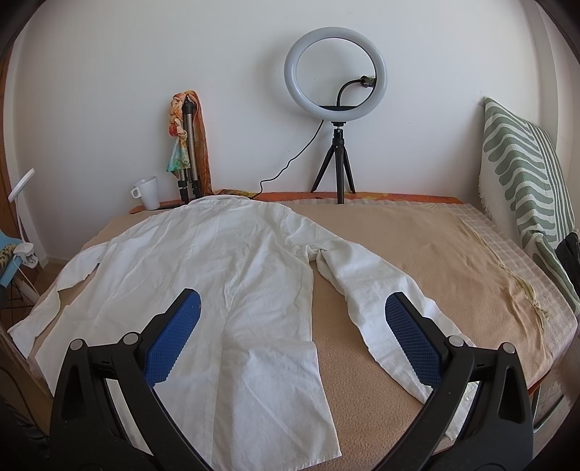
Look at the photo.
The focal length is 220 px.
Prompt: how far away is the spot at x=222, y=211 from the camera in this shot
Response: 0.517 m

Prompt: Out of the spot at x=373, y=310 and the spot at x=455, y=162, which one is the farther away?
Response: the spot at x=455, y=162

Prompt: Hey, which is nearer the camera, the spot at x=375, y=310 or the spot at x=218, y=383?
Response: the spot at x=218, y=383

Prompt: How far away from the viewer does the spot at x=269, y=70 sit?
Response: 0.486 m

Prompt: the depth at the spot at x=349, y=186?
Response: 0.655 m

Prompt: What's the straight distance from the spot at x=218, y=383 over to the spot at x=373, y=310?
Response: 0.192 m

